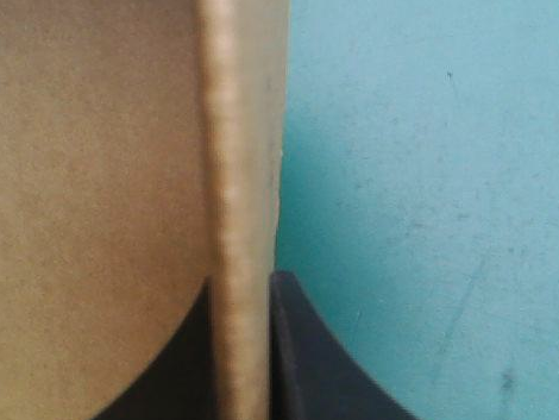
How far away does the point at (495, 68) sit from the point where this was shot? 29.2 cm
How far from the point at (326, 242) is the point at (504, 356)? 9.6 cm
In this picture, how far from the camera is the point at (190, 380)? 8.2 cm
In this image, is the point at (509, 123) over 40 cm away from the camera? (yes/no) no
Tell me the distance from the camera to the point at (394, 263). 29.5 cm
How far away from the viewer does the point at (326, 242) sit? 29.9 cm
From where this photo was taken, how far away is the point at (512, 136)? 29.0 cm
